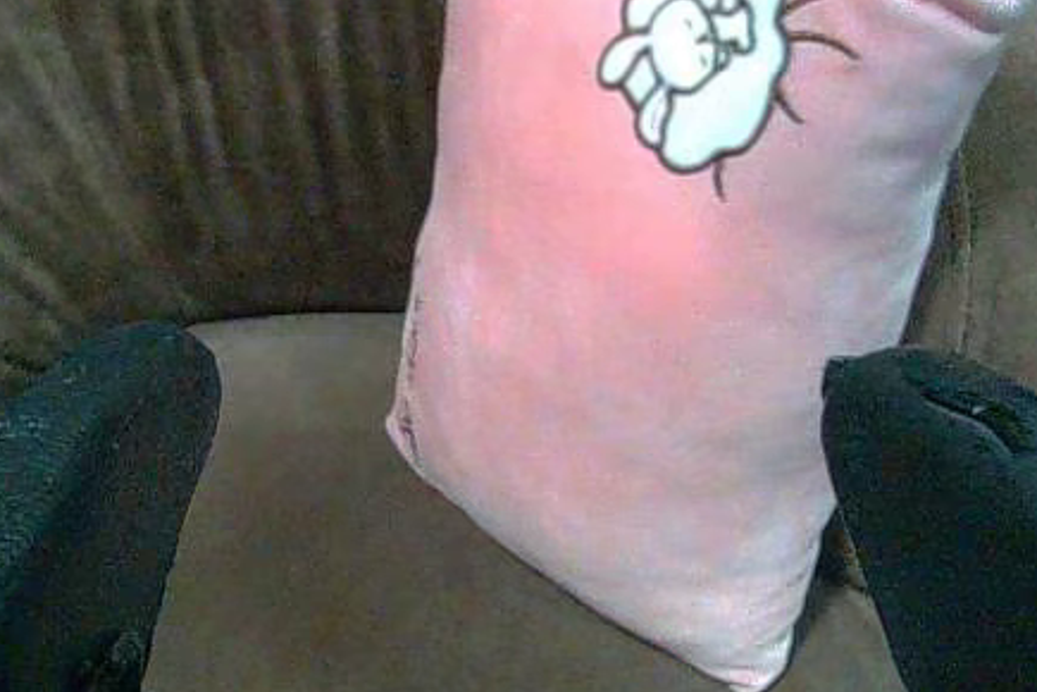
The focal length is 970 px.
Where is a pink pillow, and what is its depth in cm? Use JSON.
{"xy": [718, 68], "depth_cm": 38.4}
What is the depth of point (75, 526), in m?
0.067
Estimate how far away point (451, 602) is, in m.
0.538
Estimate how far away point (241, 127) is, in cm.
67.6
